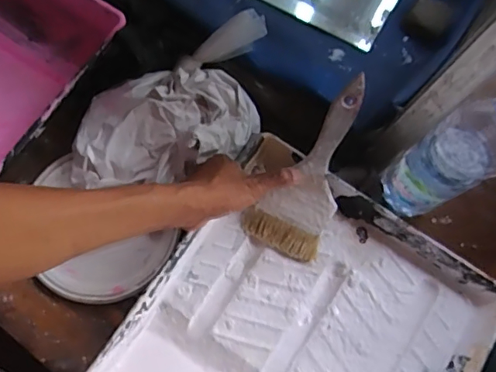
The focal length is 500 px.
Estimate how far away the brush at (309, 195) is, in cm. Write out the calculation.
Opposite edges: (365, 82), (244, 232)
Physical size across the line of sight ≈ 19.7 cm
Apparent size = √((365 - 244)² + (232 - 82)²) = 193 px
Depth = focal length × physical size / apparent size = 500 × 19.7 / 193 = 51.0 cm
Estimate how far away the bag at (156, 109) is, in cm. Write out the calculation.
Opposite edges: (72, 146), (267, 31)
Physical size across the line of sight ≈ 25.8 cm
Apparent size = √((267 - 72)² + (146 - 31)²) = 226 px
Depth = focal length × physical size / apparent size = 500 × 25.8 / 226 = 57.1 cm
